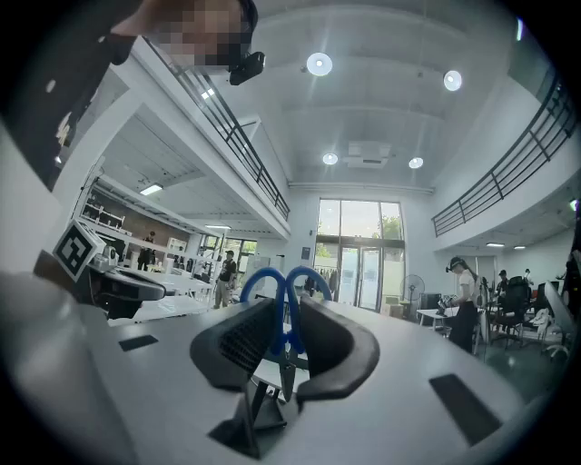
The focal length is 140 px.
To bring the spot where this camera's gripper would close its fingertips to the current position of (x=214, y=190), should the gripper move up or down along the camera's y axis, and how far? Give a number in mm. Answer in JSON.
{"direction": "up", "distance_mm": 923}

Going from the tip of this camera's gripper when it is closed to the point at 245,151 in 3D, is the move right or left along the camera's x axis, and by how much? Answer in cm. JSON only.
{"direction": "left", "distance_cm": 98.0}

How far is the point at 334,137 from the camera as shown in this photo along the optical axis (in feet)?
13.800

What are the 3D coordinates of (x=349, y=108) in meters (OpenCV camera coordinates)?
(1.841, -3.675, 3.156)

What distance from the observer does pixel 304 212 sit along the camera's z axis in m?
5.616

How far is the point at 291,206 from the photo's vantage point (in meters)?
5.827

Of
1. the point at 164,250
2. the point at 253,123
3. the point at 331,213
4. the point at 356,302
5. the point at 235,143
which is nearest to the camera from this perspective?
the point at 164,250

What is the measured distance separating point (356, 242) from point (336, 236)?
79.9cm

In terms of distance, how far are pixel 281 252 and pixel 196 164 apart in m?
4.192

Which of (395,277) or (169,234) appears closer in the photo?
(395,277)

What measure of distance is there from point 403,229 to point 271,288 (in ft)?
17.836

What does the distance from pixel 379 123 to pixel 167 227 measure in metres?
9.870

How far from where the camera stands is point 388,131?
338.8cm

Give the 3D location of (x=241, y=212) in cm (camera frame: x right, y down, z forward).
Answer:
(-137.6, -49.6, 388.2)

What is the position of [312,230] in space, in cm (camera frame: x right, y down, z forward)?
(94.0, 5.2, 527.7)

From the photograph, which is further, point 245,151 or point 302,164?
point 302,164

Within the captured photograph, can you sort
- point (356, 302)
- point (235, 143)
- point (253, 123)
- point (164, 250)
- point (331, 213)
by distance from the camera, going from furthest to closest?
point (331, 213) → point (356, 302) → point (253, 123) → point (235, 143) → point (164, 250)

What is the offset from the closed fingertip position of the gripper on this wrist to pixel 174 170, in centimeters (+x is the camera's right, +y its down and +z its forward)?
(-230.8, -124.5, 206.5)

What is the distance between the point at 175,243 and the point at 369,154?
377.28 inches

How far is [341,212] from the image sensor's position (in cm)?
535.1

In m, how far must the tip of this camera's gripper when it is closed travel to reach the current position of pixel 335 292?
5.164

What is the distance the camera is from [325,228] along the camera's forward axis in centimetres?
530.1

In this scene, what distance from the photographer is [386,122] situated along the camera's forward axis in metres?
3.158

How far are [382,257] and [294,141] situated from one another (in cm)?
543.1

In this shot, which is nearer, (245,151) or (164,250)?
(164,250)

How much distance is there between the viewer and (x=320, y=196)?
569.4 centimetres

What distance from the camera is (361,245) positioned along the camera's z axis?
4756 mm
